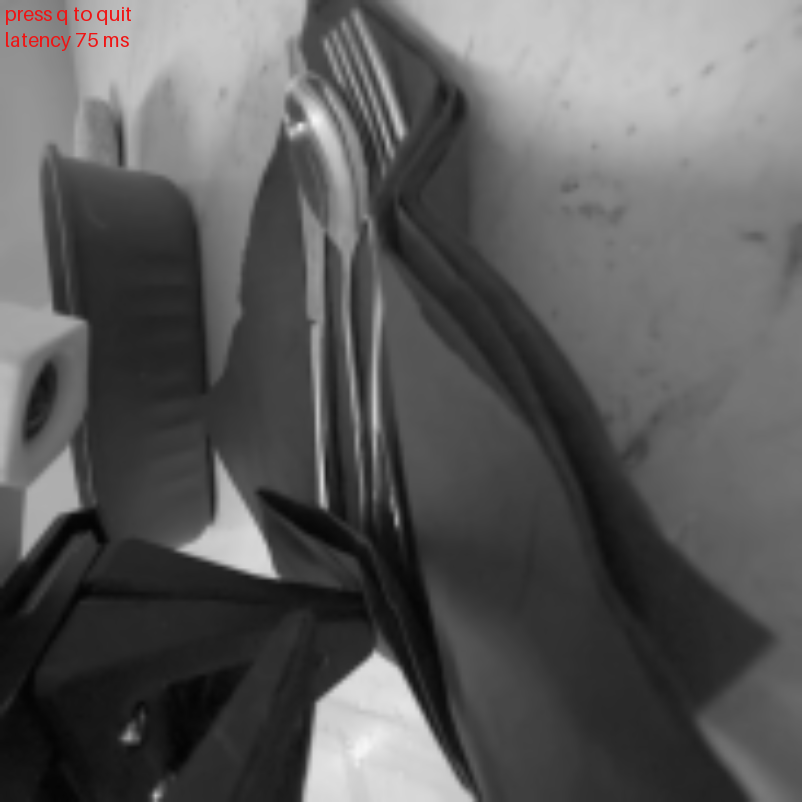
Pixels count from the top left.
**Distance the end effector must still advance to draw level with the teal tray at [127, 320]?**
17.0 centimeters

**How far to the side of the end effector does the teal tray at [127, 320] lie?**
left 14.0 centimeters

